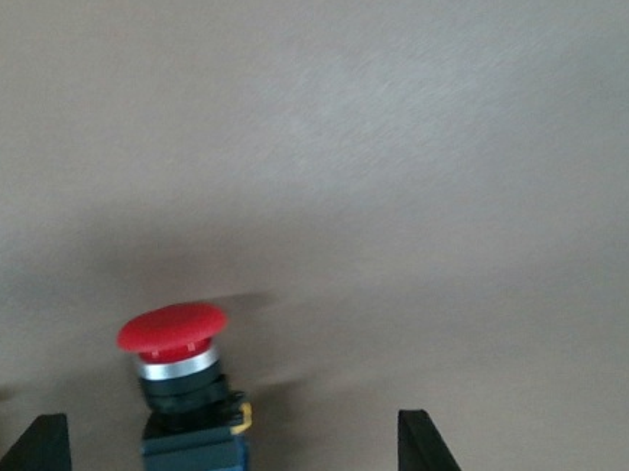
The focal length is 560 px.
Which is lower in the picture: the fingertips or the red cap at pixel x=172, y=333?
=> In the picture, the fingertips appear lower than the red cap at pixel x=172, y=333.
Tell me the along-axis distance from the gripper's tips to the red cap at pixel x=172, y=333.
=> About 1.3 inches along the axis.
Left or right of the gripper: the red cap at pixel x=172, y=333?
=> Left.
